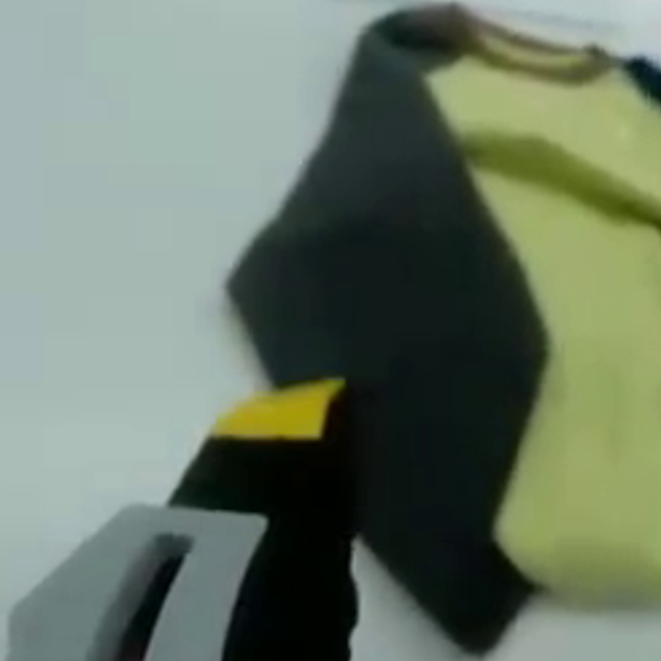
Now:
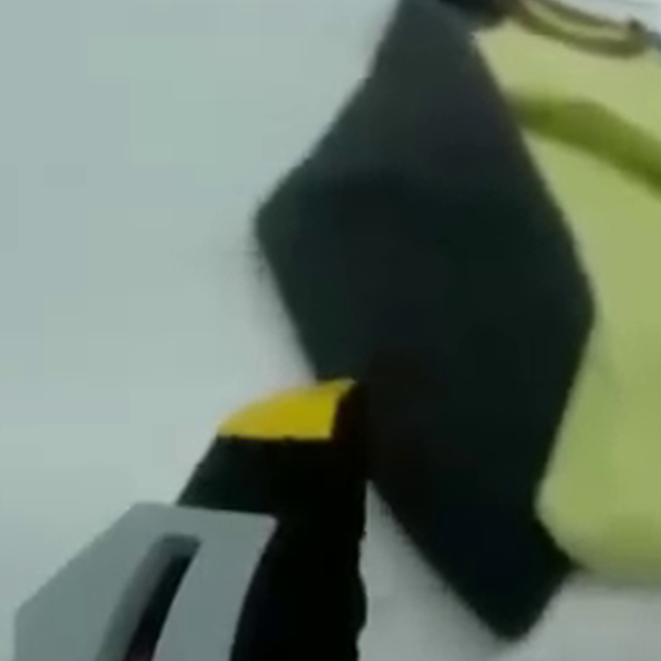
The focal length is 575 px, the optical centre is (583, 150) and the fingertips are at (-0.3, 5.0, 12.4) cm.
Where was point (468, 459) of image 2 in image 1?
[431, 485]
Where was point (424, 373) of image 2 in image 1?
[389, 407]
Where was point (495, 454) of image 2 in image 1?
[456, 480]
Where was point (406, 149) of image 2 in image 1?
[361, 196]
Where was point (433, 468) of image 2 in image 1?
[398, 495]
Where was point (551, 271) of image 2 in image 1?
[505, 303]
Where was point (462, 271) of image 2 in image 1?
[418, 309]
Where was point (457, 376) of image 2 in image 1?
[417, 409]
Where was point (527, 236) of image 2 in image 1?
[481, 270]
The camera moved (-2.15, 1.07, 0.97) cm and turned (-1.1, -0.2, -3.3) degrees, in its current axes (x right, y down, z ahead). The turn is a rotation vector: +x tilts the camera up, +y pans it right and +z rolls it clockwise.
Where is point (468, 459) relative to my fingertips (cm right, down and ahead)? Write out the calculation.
Match in image 1: (431, 485)
Lens distortion: too large to triangulate
Depth ≈ 14.5 cm
Right of the camera ≈ -3.3 cm
Down from the camera ≈ 8.9 cm
Offset = (right, down, depth) − fingertips = (-3.3, 8.9, 14.5) − (-0.3, 5.0, 12.4) = (-3.0, 3.9, 2.1) cm
Between the fingers? no
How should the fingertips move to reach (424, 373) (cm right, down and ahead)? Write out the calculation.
Match in image 1: (389, 407)
Lens distortion: too large to triangulate
Depth ≈ 16.0 cm
Right of the camera ≈ -4.8 cm
Down from the camera ≈ 6.8 cm
Offset = (right, down, depth) − fingertips = (-4.8, 6.8, 16.0) − (-0.3, 5.0, 12.4) = (-4.5, 1.8, 3.6) cm
Between the fingers? no
